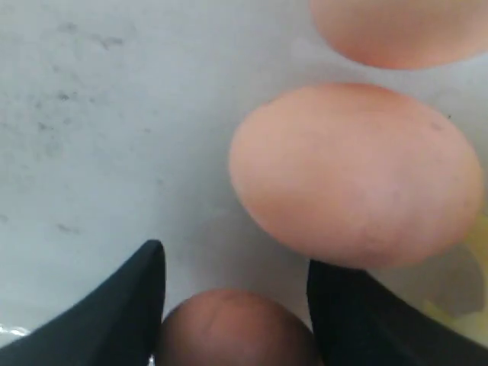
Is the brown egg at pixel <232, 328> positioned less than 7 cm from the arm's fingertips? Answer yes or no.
Yes.
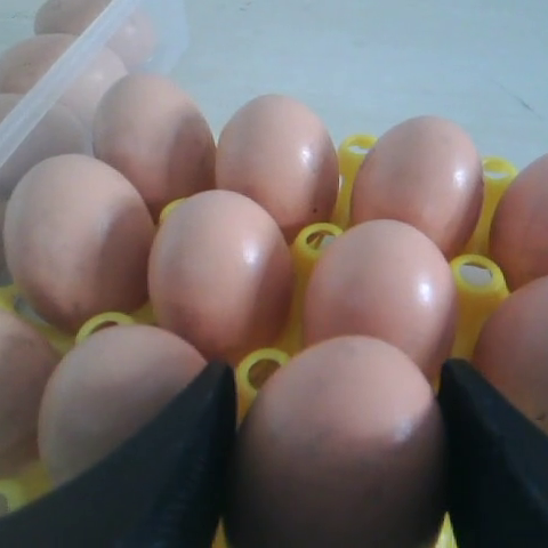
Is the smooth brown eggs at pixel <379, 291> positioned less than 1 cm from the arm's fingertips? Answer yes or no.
No.
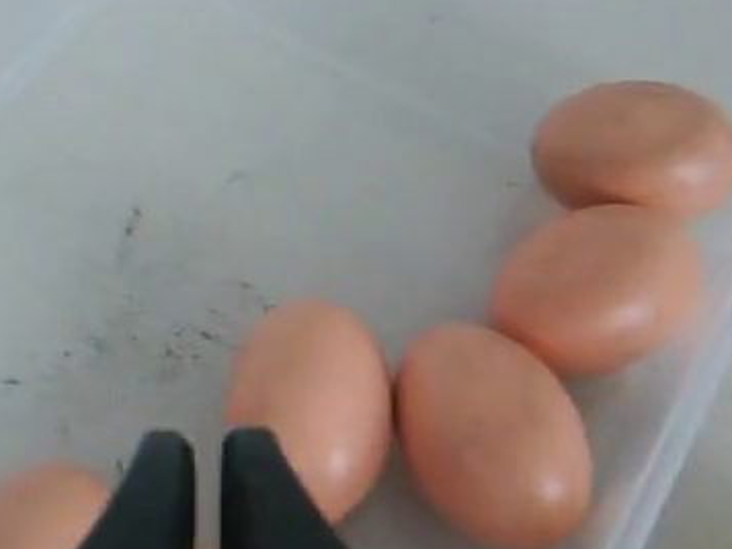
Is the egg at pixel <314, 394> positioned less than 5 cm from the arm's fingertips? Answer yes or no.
No.
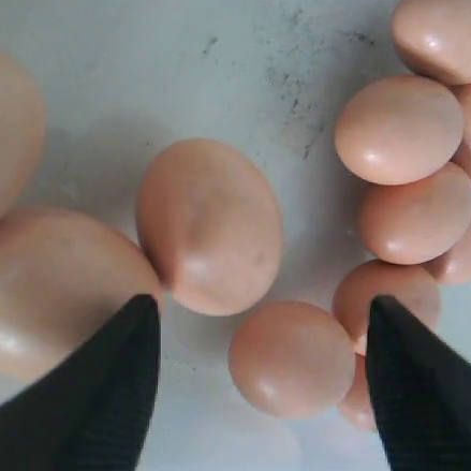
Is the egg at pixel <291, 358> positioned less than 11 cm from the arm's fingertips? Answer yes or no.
Yes.
